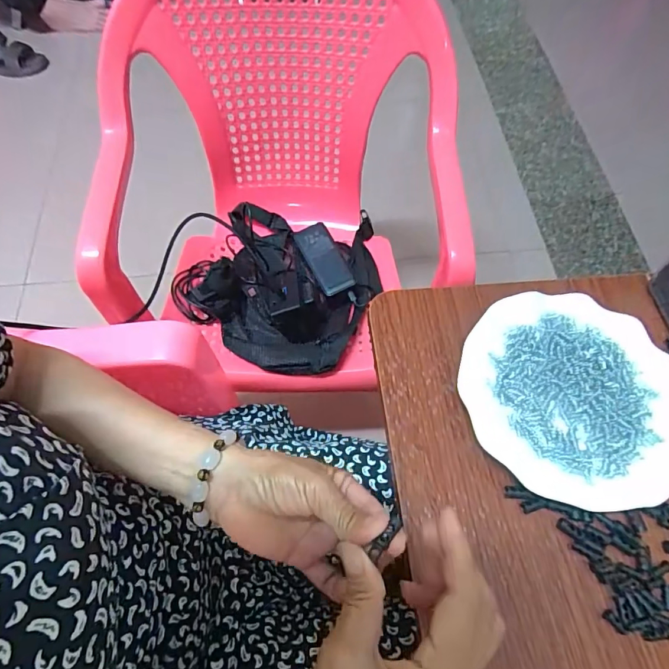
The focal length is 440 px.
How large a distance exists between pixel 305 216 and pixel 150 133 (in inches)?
9.98

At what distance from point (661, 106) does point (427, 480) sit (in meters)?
2.411

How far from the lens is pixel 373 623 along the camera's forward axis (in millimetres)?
219

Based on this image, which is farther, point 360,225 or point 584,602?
point 360,225

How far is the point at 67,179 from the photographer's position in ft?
4.979

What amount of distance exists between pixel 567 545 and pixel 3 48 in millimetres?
1701

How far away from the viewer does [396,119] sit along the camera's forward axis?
4.499 ft

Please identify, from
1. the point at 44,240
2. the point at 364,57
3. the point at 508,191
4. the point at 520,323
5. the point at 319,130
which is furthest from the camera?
the point at 44,240

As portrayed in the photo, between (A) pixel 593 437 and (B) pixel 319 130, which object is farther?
(B) pixel 319 130

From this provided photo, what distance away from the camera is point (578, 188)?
1204 millimetres

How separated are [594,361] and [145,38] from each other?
59.7cm

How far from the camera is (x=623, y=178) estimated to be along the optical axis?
2296mm

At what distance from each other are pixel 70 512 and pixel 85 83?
1527mm

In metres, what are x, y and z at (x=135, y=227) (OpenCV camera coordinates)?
(-0.293, -0.156, 0.638)

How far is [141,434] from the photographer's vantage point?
0.305 m

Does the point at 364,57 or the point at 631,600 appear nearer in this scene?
the point at 631,600

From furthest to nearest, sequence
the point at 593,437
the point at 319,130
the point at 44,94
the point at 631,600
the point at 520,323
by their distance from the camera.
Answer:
the point at 44,94 → the point at 319,130 → the point at 520,323 → the point at 593,437 → the point at 631,600

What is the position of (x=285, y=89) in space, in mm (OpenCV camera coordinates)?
(-70, -342, 628)

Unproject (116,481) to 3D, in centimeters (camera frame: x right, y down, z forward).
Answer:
(-18.0, 12.2, 34.7)

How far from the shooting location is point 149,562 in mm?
324

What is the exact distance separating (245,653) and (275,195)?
62.6 centimetres

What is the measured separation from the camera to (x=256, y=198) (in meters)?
0.725

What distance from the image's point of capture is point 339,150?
0.681 m
